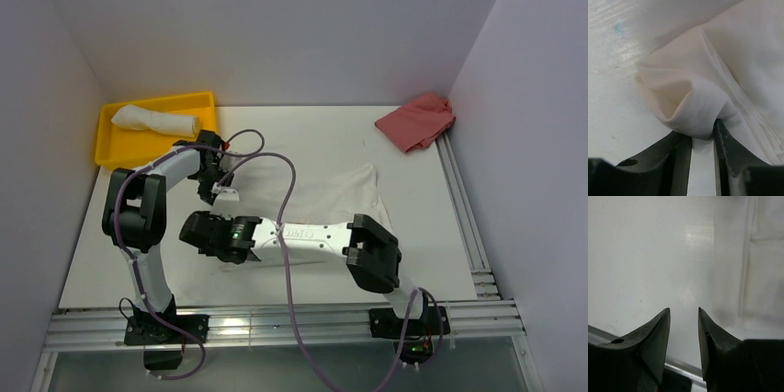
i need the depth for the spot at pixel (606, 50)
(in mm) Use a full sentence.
Judging by eye, the spot at pixel (606, 50) is 119 millimeters from the camera.

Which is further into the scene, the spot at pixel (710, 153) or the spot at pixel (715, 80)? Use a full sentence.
Comparing the spot at pixel (715, 80) and the spot at pixel (710, 153), the more distant object is the spot at pixel (710, 153).

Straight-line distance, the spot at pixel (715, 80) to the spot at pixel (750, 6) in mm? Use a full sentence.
A straight line from the spot at pixel (715, 80) to the spot at pixel (750, 6) would be 47 millimeters long.

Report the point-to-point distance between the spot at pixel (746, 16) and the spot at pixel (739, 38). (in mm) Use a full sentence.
The segment joining the spot at pixel (746, 16) and the spot at pixel (739, 38) has a length of 12 millimeters.

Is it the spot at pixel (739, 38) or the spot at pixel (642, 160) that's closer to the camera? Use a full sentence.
Comparing the spot at pixel (739, 38) and the spot at pixel (642, 160), the smaller distance from the camera belongs to the spot at pixel (642, 160).

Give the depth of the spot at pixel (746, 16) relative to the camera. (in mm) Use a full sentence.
Looking through the camera, the spot at pixel (746, 16) is about 110 millimeters away.

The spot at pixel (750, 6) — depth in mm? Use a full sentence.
From the lens, the spot at pixel (750, 6) is about 106 millimeters away.

